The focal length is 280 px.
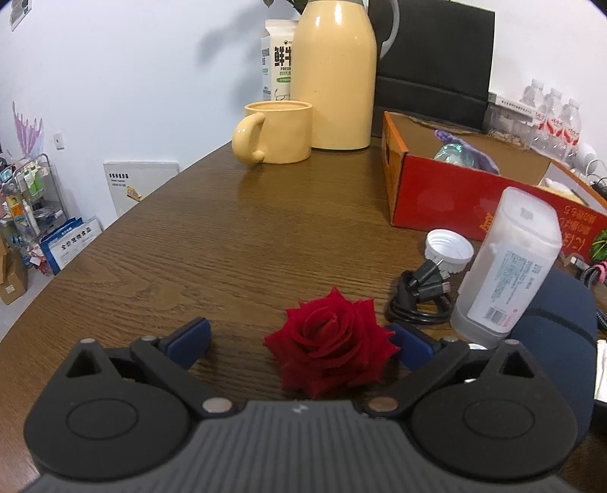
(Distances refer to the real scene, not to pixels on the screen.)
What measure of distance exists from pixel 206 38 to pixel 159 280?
711 millimetres

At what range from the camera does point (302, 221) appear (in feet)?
0.850

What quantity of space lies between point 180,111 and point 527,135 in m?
0.901

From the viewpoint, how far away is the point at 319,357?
117 mm

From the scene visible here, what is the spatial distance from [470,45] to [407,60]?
13.8cm

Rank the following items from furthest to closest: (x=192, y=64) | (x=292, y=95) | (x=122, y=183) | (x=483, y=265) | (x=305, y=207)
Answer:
(x=122, y=183)
(x=192, y=64)
(x=292, y=95)
(x=305, y=207)
(x=483, y=265)

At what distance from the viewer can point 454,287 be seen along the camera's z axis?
7.50 inches

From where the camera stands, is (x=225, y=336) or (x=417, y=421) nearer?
(x=417, y=421)

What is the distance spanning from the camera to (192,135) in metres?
0.758

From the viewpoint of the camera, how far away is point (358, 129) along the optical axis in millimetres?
407

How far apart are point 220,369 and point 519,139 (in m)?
0.629

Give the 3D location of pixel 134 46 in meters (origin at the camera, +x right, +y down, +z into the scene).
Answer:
(-0.536, -0.658, 0.600)

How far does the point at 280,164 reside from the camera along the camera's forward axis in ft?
1.223

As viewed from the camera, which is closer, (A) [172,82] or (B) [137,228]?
(B) [137,228]

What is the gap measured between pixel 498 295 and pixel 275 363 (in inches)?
5.01

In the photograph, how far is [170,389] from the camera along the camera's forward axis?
0.064 metres

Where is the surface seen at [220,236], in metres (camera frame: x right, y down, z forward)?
(-0.071, -0.014, 0.242)

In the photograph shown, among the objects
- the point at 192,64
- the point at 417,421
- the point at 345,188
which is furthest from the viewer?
the point at 192,64

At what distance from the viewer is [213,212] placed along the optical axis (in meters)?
0.276

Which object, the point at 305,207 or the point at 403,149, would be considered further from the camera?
the point at 305,207

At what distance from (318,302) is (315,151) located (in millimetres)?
332

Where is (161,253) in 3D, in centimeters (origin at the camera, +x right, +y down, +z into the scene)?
(-12.1, 0.1, 22.5)

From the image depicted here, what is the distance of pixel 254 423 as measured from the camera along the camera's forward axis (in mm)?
52
